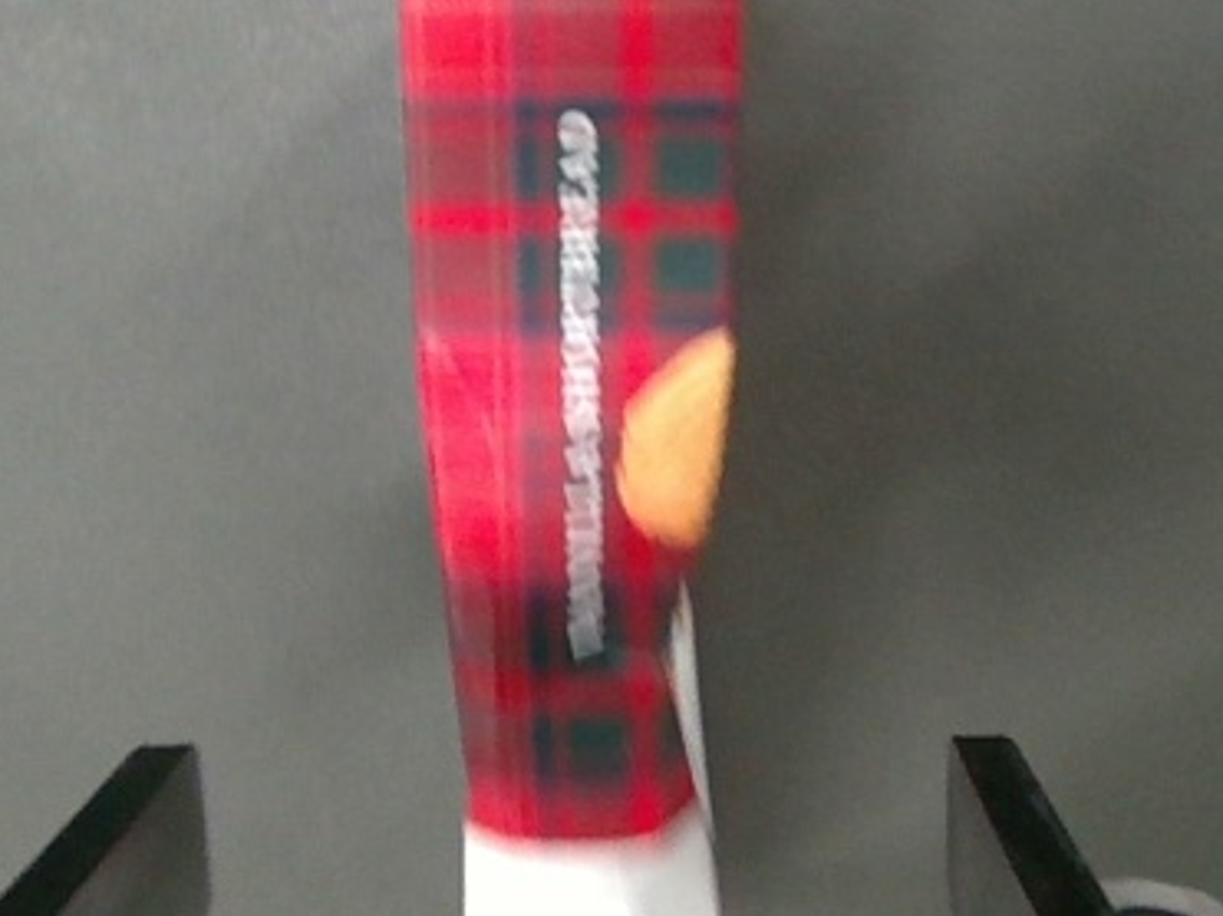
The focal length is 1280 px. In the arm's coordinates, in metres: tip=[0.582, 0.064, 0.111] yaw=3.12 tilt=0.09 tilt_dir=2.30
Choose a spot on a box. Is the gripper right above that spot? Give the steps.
Box: at (578, 357)
Where the gripper would land: (567, 708)
Offset right in the picture ≈ 0.002 m
Offset up in the picture ≈ 0.049 m
Picture right, in the arm's axes = (cos(yaw), sin(yaw)) = (cos(3.12), sin(3.12)) = (-1.000, 0.022)
Picture up, in the arm's axes = (-sin(yaw), cos(yaw)) = (-0.022, -1.000)
Move = offset right × picture right + offset up × picture up = 0.002 × (-1.000, 0.022) + 0.049 × (-0.022, -1.000) = (-0.003, -0.049) m
New position = tip + move = (0.582, 0.064) + (-0.003, -0.049) = (0.579, 0.015) m
Distance to move = √((-0.003)² + (-0.049)²) = 0.049 m
Lined up (within 0.02 m)? 0.049 ≥ 0.02, so no
